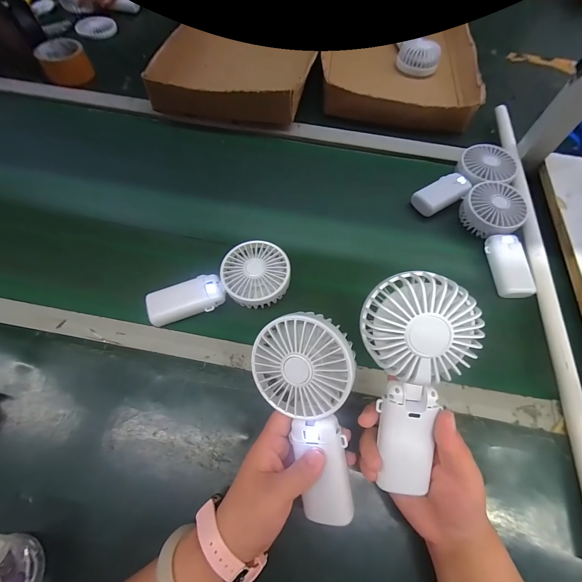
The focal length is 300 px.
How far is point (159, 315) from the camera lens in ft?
1.205

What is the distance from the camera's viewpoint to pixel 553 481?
31.2 centimetres

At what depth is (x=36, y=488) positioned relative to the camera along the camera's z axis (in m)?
0.291

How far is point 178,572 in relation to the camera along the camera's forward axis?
8.86 inches

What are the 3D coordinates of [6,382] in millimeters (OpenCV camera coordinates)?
(-315, 101, 328)

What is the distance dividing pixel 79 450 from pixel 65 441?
0.056ft

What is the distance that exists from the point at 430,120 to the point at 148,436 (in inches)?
26.02

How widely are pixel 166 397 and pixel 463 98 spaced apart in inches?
29.81

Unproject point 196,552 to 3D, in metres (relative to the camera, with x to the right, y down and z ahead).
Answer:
(-0.074, 0.203, 0.230)

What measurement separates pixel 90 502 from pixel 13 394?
14.5cm

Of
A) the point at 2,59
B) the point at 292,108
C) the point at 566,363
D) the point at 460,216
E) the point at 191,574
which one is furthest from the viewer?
the point at 2,59

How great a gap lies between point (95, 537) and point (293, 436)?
21.5cm

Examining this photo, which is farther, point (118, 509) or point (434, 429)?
point (118, 509)

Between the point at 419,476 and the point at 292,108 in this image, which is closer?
the point at 419,476

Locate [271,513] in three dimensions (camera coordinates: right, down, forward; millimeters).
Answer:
(-15, 168, 223)

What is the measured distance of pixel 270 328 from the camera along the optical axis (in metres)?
0.252

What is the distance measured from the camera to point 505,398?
35.2 centimetres

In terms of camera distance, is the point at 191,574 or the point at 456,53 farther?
the point at 456,53

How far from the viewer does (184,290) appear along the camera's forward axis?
40.7 centimetres

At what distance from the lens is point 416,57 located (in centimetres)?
61.9

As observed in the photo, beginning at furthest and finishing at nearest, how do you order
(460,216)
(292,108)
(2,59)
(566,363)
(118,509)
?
(2,59), (292,108), (460,216), (566,363), (118,509)

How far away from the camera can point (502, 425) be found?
327mm

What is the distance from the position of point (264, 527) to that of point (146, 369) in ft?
0.699
